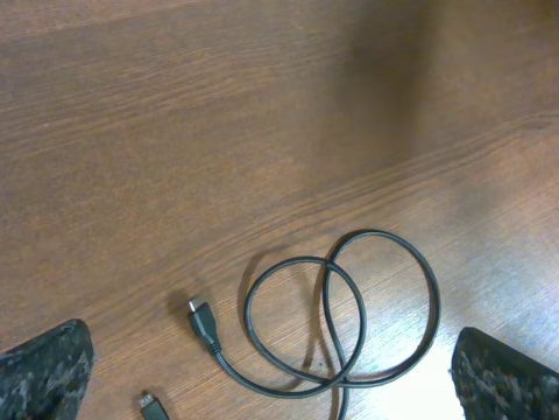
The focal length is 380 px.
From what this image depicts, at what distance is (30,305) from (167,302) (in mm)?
102

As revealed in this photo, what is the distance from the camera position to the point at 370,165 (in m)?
0.411

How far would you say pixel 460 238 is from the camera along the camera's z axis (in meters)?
0.426

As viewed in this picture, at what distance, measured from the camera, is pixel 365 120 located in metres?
0.421

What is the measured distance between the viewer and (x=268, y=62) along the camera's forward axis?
401mm

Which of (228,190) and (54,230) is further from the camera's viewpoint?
(228,190)

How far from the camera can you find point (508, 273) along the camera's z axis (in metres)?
0.435

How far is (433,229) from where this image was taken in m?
0.418

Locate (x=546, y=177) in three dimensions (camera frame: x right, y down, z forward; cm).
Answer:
(34.8, -4.2, 48.7)

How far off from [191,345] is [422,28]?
459mm

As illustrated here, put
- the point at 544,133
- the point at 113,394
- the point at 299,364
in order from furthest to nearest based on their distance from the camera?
1. the point at 544,133
2. the point at 299,364
3. the point at 113,394

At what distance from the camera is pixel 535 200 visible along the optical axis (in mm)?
473

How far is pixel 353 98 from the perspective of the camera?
0.424 m

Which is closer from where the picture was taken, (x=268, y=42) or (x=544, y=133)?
(x=268, y=42)

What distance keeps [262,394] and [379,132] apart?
294 millimetres

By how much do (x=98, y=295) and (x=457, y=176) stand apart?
0.397 m

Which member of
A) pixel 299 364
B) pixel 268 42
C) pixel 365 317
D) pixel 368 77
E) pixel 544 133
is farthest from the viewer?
pixel 544 133

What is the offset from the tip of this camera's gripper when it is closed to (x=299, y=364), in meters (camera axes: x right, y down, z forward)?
(0.019, 0.106, 0.247)

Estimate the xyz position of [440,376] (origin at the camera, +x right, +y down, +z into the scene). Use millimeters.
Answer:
(164, 169, 381)

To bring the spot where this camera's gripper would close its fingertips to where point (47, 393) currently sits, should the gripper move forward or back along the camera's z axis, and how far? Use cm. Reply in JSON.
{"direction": "back", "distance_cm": 1.9}

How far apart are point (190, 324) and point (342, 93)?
11.31 inches

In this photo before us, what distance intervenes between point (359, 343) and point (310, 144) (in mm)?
203

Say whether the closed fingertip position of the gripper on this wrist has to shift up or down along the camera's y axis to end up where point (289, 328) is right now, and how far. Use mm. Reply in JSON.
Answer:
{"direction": "down", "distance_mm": 74}

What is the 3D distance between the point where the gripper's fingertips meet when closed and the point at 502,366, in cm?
5.0

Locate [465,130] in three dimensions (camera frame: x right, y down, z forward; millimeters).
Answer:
(228, -98, 463)

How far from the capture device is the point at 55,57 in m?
0.337

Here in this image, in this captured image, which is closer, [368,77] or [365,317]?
[365,317]
